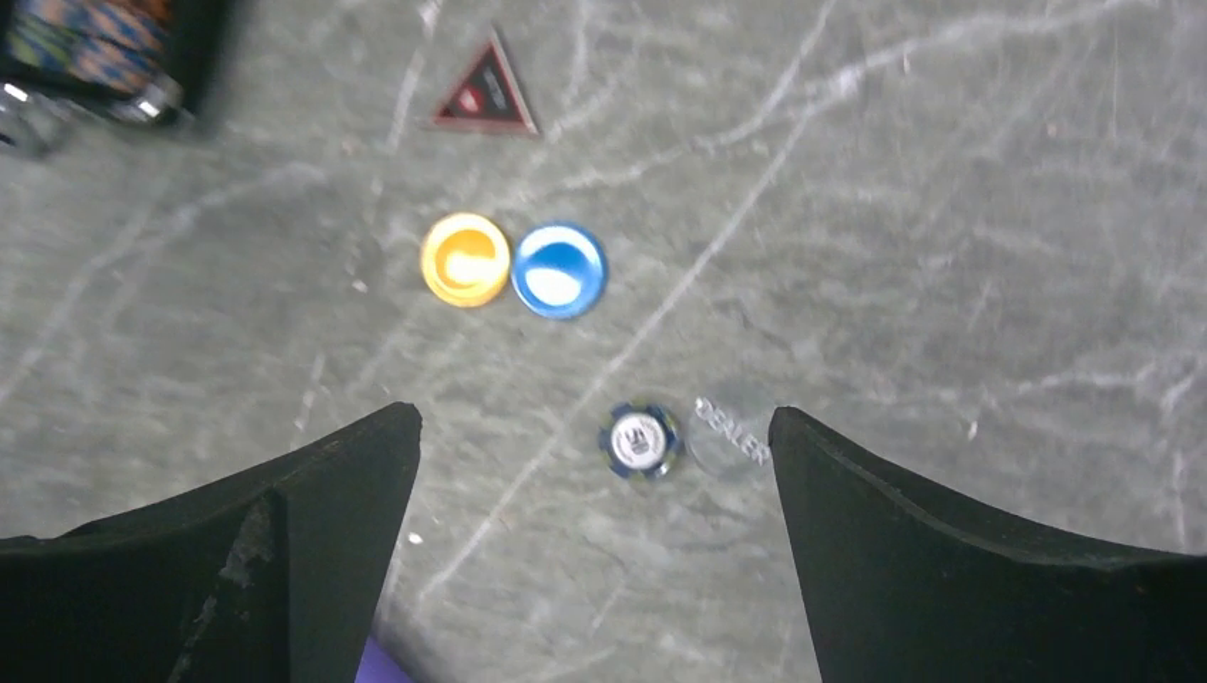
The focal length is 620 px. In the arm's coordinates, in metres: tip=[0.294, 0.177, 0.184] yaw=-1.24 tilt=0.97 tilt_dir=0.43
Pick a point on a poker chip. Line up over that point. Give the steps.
Poker chip: at (639, 434)
Where the gripper would land: (655, 405)
Gap right in the picture: about -0.008 m
Gap up in the picture: about -0.014 m
Picture right, in the arm's axes = (cos(yaw), sin(yaw)) = (cos(-1.24), sin(-1.24)) = (0.325, -0.946)
Picture up, in the arm's axes = (-sin(yaw), cos(yaw)) = (0.946, 0.325)
Move = gap right * picture right + gap up * picture up = -0.008 * (0.325, -0.946) + (-0.014) * (0.946, 0.325) = (-0.016, 0.003) m
Goal = tip + move = (0.294, 0.177) + (-0.016, 0.003) = (0.278, 0.180) m
Distance to move = sqrt((-0.016)^2 + 0.003^2) = 0.016 m
Already lined up (within 0.02 m)? 0.016 < 0.02, so yes
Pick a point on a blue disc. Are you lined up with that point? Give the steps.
Blue disc: at (560, 263)
Where the gripper would land: (655, 405)
Gap right in the picture: about -0.051 m
Gap up in the picture: about 0.074 m
Picture right, in the arm's axes = (cos(yaw), sin(yaw)) = (cos(-1.24), sin(-1.24)) = (0.325, -0.946)
Picture up, in the arm's axes = (-sin(yaw), cos(yaw)) = (0.946, 0.325)
Move = gap right * picture right + gap up * picture up = -0.051 * (0.325, -0.946) + 0.074 * (0.946, 0.325) = (0.053, 0.072) m
Goal = tip + move = (0.294, 0.177) + (0.053, 0.072) = (0.347, 0.249) m
Distance to move = sqrt(0.053^2 + 0.072^2) = 0.089 m
Lined up (within 0.02 m)? 0.089 >= 0.02, so no
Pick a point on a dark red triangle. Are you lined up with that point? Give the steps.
Dark red triangle: at (484, 107)
Where the gripper would land: (655, 405)
Gap right in the picture: about -0.094 m
Gap up in the picture: about 0.164 m
Picture right, in the arm's axes = (cos(yaw), sin(yaw)) = (cos(-1.24), sin(-1.24)) = (0.325, -0.946)
Picture up, in the arm's axes = (-sin(yaw), cos(yaw)) = (0.946, 0.325)
Move = gap right * picture right + gap up * picture up = -0.094 * (0.325, -0.946) + 0.164 * (0.946, 0.325) = (0.125, 0.142) m
Goal = tip + move = (0.294, 0.177) + (0.125, 0.142) = (0.419, 0.319) m
Distance to move = sqrt(0.125^2 + 0.142^2) = 0.189 m
Lined up (within 0.02 m)? 0.189 >= 0.02, so no
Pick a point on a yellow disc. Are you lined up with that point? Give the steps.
Yellow disc: at (467, 252)
Where the gripper would land: (655, 405)
Gap right in the picture: about -0.102 m
Gap up in the picture: about 0.083 m
Picture right, in the arm's axes = (cos(yaw), sin(yaw)) = (cos(-1.24), sin(-1.24)) = (0.325, -0.946)
Picture up, in the arm's axes = (-sin(yaw), cos(yaw)) = (0.946, 0.325)
Move = gap right * picture right + gap up * picture up = -0.102 * (0.325, -0.946) + 0.083 * (0.946, 0.325) = (0.045, 0.123) m
Goal = tip + move = (0.294, 0.177) + (0.045, 0.123) = (0.339, 0.300) m
Distance to move = sqrt(0.045^2 + 0.123^2) = 0.131 m
Lined up (within 0.02 m)? 0.131 >= 0.02, so no
